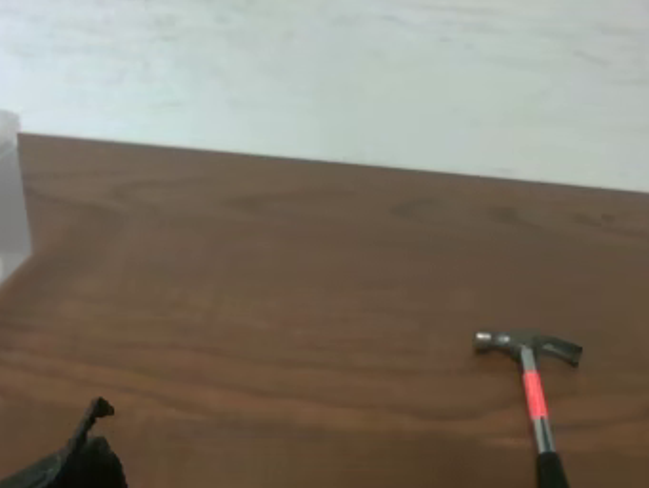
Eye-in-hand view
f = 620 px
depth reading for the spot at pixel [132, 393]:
13.6 inches
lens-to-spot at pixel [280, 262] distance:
18.1 inches
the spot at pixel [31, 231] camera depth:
19.3 inches
